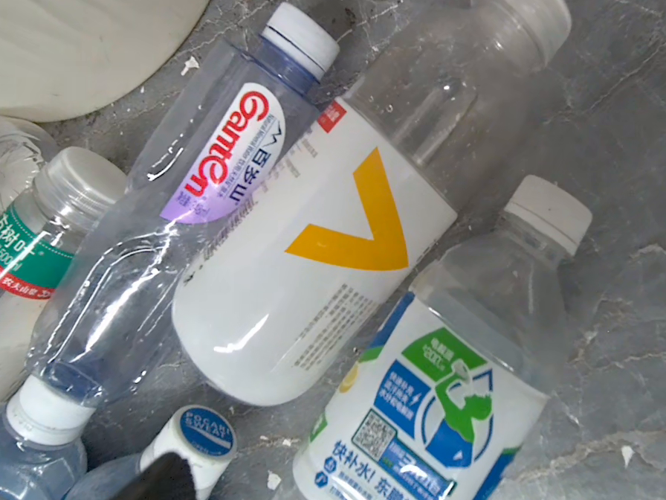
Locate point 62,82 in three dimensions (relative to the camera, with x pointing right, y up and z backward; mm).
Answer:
(-129, 80, -273)

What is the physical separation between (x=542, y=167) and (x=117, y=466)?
218 millimetres

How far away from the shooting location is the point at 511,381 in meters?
0.15

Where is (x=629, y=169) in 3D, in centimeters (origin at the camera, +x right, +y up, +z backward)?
(13.0, 3.2, -19.5)

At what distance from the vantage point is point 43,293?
0.27 meters

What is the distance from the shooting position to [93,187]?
255 millimetres

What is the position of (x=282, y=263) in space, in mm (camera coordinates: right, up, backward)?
(-16, -4, -182)

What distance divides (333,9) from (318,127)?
0.326 ft

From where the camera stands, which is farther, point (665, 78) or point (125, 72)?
point (125, 72)

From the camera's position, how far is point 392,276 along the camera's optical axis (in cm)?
18.7

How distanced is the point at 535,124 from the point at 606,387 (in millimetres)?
111

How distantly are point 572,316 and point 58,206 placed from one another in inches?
9.14

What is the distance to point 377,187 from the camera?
173 millimetres

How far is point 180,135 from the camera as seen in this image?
8.72 inches

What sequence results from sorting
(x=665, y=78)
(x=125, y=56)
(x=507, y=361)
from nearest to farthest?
(x=507, y=361) → (x=665, y=78) → (x=125, y=56)

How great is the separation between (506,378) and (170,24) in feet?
0.78

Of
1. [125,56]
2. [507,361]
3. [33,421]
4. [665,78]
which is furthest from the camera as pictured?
[125,56]

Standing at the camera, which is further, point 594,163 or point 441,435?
point 594,163

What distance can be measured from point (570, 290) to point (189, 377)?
0.19m

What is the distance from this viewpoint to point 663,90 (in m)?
0.19

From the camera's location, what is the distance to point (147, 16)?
263 millimetres

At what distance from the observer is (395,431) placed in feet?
0.55

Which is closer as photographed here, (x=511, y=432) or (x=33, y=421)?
(x=511, y=432)
